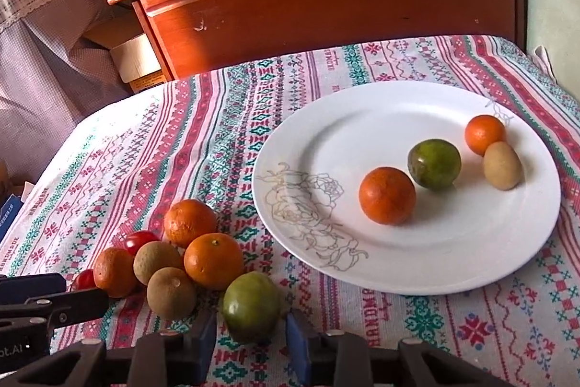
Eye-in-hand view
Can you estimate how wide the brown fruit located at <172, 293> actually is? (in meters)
Approximately 0.026 m.
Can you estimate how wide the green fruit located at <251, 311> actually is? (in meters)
Approximately 0.028 m.
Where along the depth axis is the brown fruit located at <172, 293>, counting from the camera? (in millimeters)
About 175 mm.
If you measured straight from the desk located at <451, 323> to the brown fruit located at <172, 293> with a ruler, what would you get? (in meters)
Estimated: 0.136 m.
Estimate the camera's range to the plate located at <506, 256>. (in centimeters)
I'd say 13.7 cm.
